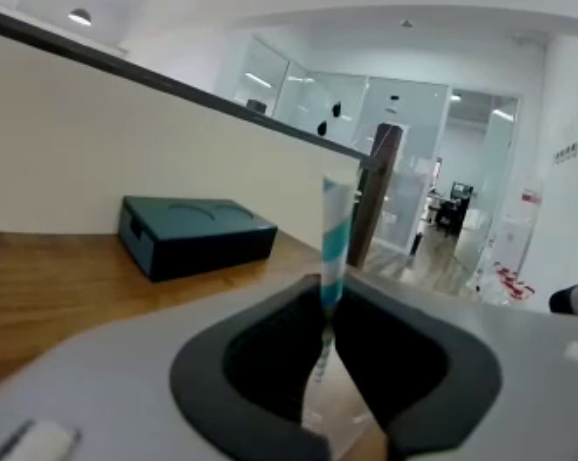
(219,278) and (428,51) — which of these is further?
(428,51)

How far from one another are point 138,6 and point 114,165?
6.042 meters

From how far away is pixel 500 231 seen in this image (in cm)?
199.1

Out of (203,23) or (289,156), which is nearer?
(289,156)

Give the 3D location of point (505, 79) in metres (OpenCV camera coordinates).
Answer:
(2.702, -1.719, 2.222)

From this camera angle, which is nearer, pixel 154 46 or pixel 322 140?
pixel 322 140

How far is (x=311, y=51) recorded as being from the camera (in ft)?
12.566

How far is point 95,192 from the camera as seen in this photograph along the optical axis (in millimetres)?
386

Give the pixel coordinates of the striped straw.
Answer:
(336,220)

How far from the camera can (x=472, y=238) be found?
127.23 inches

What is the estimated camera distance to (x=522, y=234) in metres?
1.864

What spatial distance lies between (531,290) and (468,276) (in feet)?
6.032

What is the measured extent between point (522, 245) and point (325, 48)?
4.023 meters

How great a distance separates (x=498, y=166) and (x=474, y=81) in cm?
119.9

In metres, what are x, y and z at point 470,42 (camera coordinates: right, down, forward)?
(2.398, -2.352, 2.343)

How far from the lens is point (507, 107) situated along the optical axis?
250.9cm

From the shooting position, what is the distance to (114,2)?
3.537 metres

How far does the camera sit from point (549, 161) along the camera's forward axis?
5.439 ft
